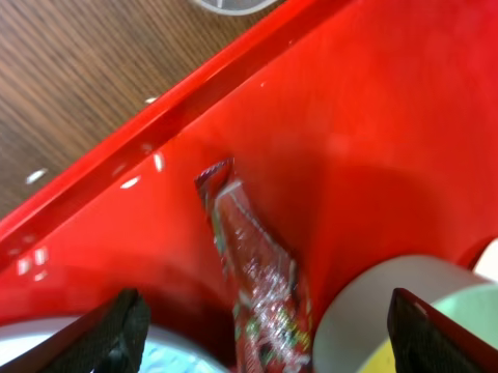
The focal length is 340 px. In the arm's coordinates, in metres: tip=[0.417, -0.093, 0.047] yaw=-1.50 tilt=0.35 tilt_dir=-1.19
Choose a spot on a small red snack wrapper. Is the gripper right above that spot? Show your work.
Small red snack wrapper: at (264, 276)
Spot straight below the gripper: (228, 233)
Offset right in the image ~ 0.014 m
Offset up in the image ~ -0.018 m
Image right, in the arm's axes = (cos(yaw), sin(yaw)) = (cos(-1.50), sin(-1.50)) = (0.071, -0.997)
Image up, in the arm's axes = (-sin(yaw), cos(yaw)) = (0.997, 0.071)
Move = offset right * image right + offset up * image up = 0.014 * (0.071, -0.997) + (-0.018) * (0.997, 0.071) = (-0.017, -0.015) m
Target = tip + move = (0.417, -0.093) + (-0.017, -0.015) = (0.400, -0.108) m
Distance to move = sqrt((-0.017)**2 + (-0.015)**2) = 0.023 m
Lined up (within 0.02 m)? 0.023 >= 0.02, so no
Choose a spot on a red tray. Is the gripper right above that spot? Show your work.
Red tray: at (393, 109)
Spot straight below the gripper: (228, 233)
Offset right in the image ~ 0.081 m
Offset up in the image ~ 0.046 m
Image right, in the arm's axes = (cos(yaw), sin(yaw)) = (cos(-1.50), sin(-1.50)) = (0.071, -0.997)
Image up, in the arm's axes = (-sin(yaw), cos(yaw)) = (0.997, 0.071)
Move = offset right * image right + offset up * image up = 0.081 * (0.071, -0.997) + 0.046 * (0.997, 0.071) = (0.052, -0.077) m
Target = tip + move = (0.417, -0.093) + (0.052, -0.077) = (0.469, -0.170) m
Distance to move = sqrt(0.052**2 + (-0.077)**2) = 0.093 m
Lined up (within 0.02 m)? 0.093 >= 0.02, so no
